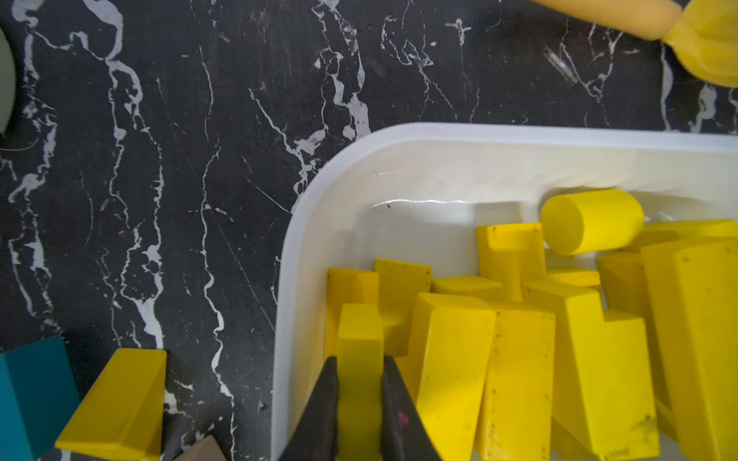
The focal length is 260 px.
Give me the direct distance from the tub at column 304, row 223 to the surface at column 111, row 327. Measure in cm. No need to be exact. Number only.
15
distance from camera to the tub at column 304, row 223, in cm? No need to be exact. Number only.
9
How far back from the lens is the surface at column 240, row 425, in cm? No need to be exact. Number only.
15
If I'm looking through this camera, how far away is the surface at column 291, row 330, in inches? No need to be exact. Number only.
3
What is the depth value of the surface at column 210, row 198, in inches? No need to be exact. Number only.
6
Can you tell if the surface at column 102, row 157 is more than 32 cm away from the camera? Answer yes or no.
No.
